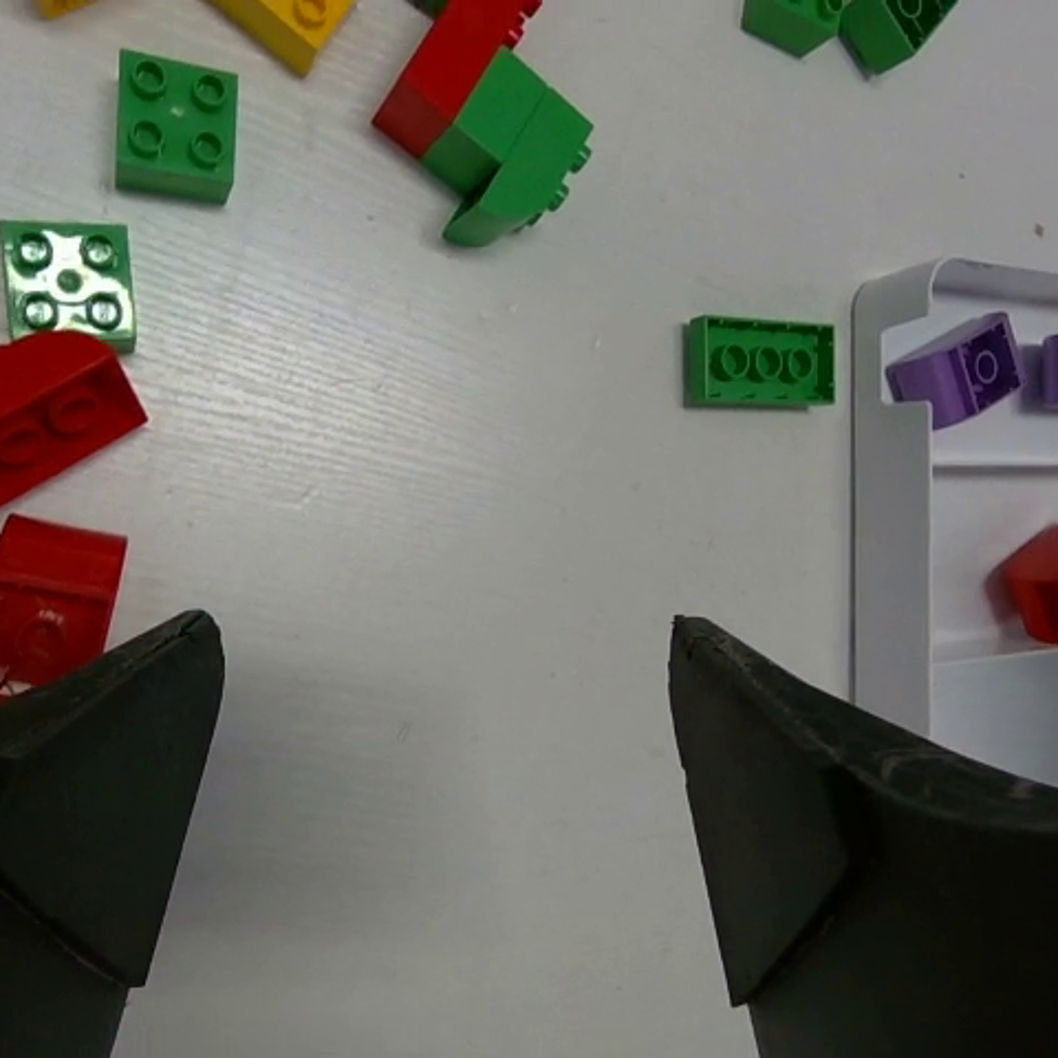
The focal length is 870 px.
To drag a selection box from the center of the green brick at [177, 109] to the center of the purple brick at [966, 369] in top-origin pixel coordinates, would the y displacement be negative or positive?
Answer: Positive
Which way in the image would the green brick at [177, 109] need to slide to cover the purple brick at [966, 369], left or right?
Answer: Right
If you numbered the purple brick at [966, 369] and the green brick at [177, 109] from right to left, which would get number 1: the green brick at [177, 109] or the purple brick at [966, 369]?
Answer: The purple brick
